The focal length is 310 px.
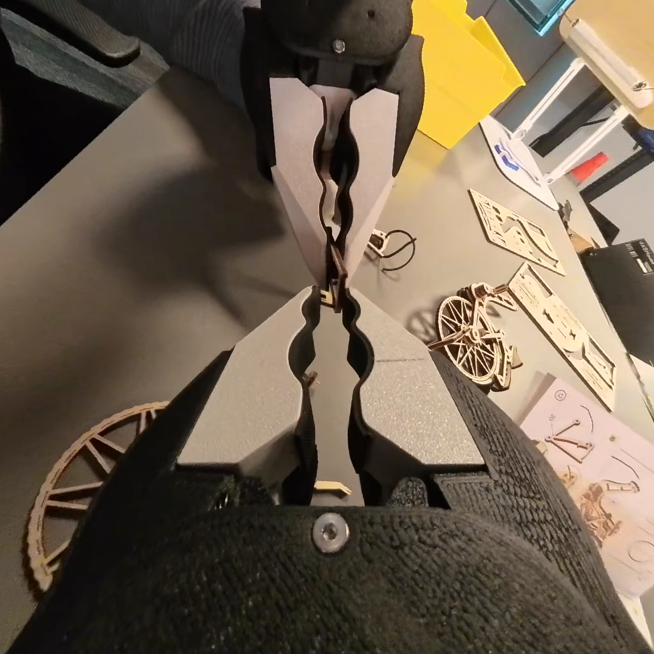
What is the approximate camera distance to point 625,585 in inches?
8.15

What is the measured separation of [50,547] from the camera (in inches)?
3.88

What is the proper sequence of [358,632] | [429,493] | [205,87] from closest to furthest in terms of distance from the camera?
[358,632] < [429,493] < [205,87]

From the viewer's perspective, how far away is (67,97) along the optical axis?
271 millimetres

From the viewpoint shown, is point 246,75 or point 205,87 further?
point 205,87

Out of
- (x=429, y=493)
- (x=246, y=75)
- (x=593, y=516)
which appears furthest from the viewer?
(x=593, y=516)

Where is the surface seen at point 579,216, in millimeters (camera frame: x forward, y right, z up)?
(620, 524, 230)

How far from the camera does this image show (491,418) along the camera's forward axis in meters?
0.07

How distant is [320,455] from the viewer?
0.15 m

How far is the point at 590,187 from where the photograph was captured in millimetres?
1554

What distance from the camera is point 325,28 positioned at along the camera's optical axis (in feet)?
0.46

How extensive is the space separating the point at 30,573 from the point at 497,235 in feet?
1.45

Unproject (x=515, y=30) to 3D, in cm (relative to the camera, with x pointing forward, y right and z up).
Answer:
(208.2, 132.8, 208.7)

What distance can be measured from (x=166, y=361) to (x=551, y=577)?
141 mm

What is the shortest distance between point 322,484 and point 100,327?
0.12 metres

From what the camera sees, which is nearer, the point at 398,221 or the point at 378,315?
the point at 378,315

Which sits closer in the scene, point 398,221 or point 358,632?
point 358,632

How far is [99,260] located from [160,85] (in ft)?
0.50

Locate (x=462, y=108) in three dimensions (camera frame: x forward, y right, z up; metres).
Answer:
(0.367, 0.166, 0.269)

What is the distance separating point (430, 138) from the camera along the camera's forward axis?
1.343 ft

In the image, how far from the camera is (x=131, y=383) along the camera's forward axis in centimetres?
12.8

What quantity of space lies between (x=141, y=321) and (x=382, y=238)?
179 millimetres

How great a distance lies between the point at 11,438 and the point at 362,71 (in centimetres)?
20.9
